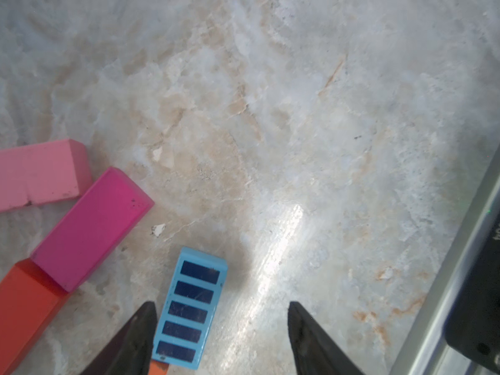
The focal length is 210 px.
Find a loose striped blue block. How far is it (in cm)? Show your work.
Pixel: (190, 308)
Opposite edges: (165, 301), (213, 316)
Size in the image = sqrt((213 - 165)**2 + (316 - 301)**2) = 50 px
Actual size ~ 2.8 cm
Distance = focal length * actual size / size in the image = 210 * 2.8 / 50 = 11.8 cm
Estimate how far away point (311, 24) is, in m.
0.133
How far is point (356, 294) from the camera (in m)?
0.141
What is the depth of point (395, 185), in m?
0.141
